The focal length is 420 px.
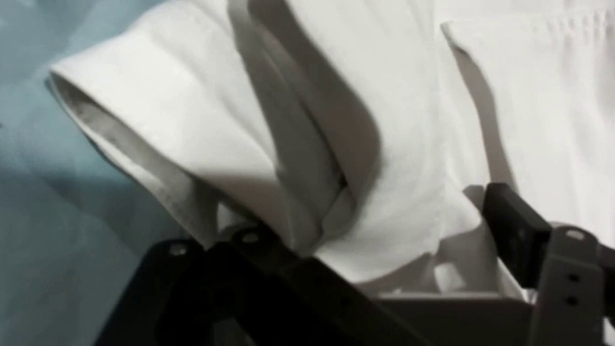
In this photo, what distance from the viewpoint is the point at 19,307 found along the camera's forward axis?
0.435 feet

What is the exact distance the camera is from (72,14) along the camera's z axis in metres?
0.151

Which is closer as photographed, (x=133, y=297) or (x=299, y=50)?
(x=133, y=297)

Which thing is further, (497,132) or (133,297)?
(497,132)

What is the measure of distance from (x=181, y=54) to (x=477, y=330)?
0.111 m

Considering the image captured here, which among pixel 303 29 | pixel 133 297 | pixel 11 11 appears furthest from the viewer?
pixel 11 11

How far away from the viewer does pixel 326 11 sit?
0.126 m

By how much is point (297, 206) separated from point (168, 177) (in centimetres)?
4.2

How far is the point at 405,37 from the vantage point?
0.137m

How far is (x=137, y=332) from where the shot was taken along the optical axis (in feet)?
0.277

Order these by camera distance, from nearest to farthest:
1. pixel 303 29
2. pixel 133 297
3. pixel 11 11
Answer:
pixel 133 297 → pixel 303 29 → pixel 11 11

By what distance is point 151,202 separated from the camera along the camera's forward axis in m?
0.146

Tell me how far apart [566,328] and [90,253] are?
134 millimetres

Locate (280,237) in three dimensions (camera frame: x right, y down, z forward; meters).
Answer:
(-0.008, 0.020, 0.131)

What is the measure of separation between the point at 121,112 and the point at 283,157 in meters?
0.049

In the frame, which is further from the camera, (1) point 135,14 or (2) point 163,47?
(1) point 135,14

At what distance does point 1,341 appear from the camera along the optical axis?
0.424 ft

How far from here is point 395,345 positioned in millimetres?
73

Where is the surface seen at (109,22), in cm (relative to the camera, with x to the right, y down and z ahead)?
(-7.2, -5.5, 15.5)

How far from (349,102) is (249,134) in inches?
1.30

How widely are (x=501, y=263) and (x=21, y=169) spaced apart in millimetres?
167

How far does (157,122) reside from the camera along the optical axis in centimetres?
12.6

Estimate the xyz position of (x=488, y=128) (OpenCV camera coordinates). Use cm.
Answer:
(8.0, -2.0, 18.6)
